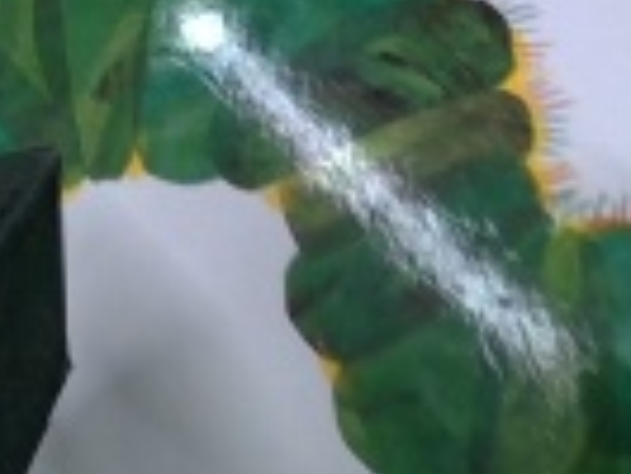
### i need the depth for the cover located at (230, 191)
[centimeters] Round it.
12

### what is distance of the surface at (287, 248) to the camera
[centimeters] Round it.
12

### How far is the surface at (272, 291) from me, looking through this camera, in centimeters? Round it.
12

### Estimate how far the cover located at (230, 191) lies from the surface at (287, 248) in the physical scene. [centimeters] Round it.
1

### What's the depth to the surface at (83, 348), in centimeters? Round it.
11

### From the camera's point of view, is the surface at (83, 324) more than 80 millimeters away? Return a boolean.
True

